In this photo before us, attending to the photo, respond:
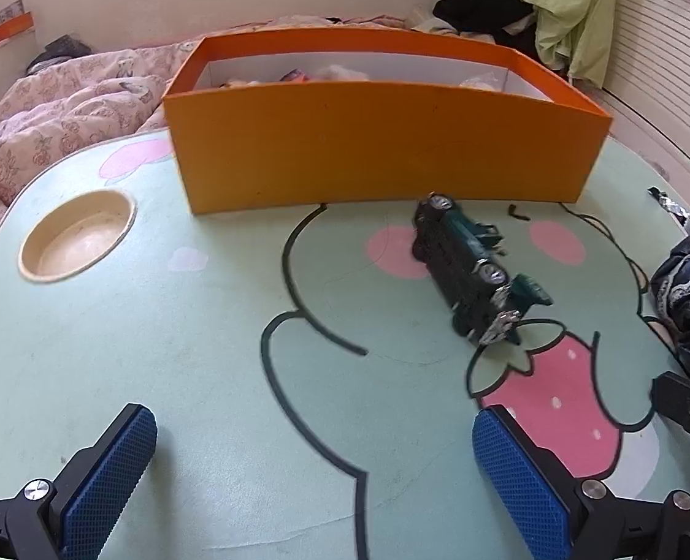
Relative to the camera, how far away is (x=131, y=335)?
131 millimetres

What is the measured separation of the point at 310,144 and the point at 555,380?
0.143 m

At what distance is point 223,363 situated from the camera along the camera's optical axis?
4.97 inches

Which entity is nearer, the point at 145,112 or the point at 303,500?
the point at 303,500

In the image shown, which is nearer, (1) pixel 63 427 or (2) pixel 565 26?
(1) pixel 63 427

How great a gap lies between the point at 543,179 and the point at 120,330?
0.762ft

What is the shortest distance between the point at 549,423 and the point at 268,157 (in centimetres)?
16.0

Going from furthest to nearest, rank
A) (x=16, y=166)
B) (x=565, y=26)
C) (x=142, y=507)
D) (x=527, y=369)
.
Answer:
(x=565, y=26), (x=16, y=166), (x=527, y=369), (x=142, y=507)

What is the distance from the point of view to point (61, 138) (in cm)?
37.7

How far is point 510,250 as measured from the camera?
6.96 inches

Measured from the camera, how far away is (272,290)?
0.495 ft

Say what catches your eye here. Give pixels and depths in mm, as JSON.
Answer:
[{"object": "orange box", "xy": [376, 147], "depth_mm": 168}, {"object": "dark green toy car", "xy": [468, 267], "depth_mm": 130}]

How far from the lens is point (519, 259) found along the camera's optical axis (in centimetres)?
17.3

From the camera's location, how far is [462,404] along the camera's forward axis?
120mm

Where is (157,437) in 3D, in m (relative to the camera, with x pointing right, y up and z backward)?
(-0.061, -0.052, -0.104)

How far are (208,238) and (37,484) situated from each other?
13.3 cm

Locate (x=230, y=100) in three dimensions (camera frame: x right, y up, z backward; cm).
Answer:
(-4.5, 7.4, -13.6)

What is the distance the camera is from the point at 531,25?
894 millimetres
